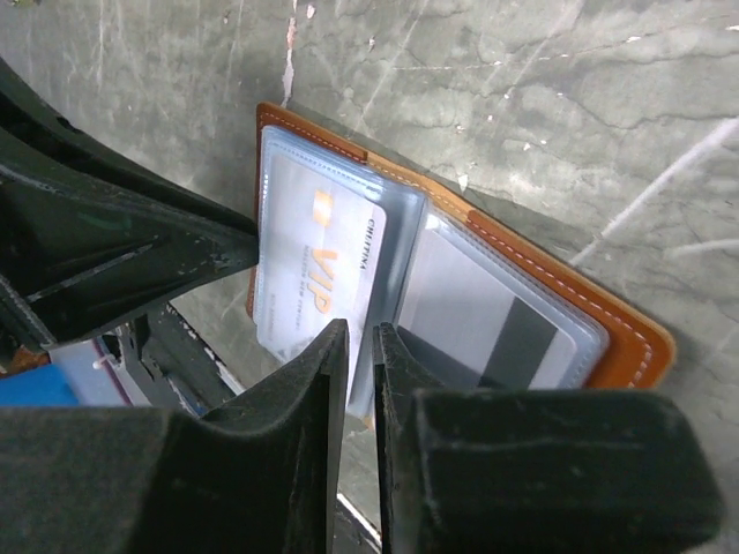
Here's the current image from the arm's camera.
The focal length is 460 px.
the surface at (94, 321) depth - 16.9 cm.
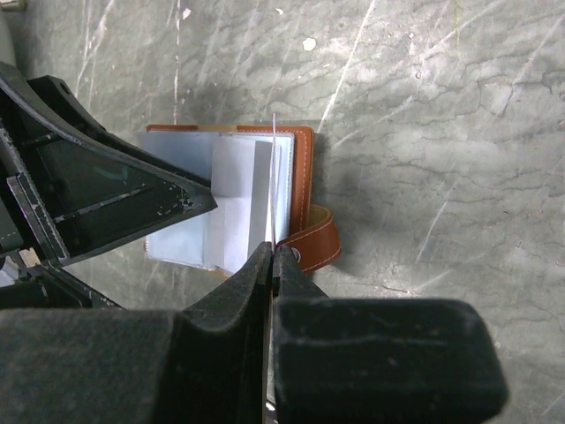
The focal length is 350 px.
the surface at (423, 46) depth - 15.4 cm.
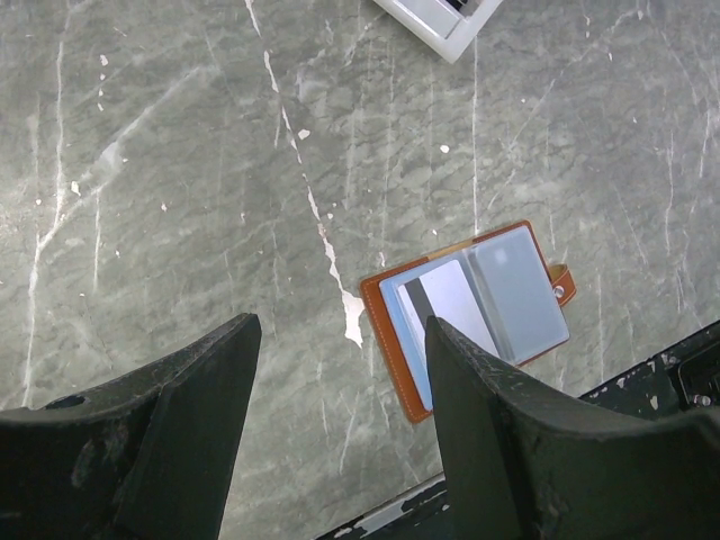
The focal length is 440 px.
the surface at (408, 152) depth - 33.3 cm.
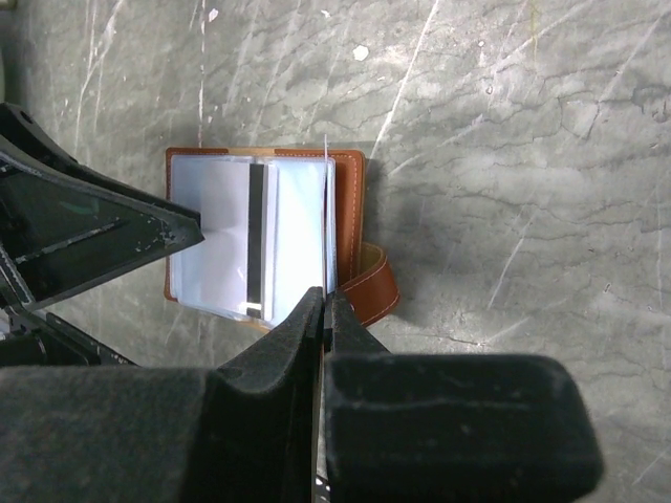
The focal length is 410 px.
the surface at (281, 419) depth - 4.8 cm.
